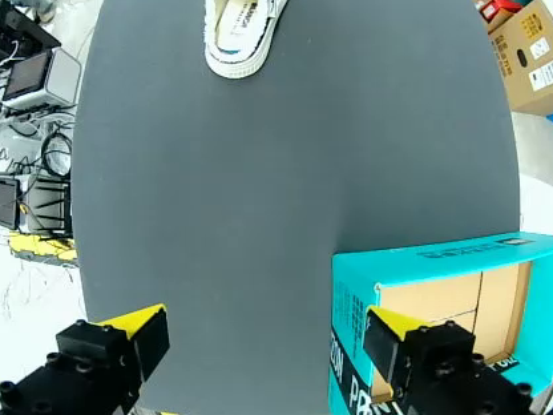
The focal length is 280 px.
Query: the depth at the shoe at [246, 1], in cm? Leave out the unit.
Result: 30.9
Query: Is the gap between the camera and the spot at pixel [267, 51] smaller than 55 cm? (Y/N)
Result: Y.
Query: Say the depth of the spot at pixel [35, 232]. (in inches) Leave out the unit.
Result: 30.6
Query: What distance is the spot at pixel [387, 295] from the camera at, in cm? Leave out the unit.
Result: 33.2
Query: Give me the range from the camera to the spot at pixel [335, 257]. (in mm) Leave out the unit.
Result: 318
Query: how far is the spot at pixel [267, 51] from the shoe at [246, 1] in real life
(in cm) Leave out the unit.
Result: 8.9
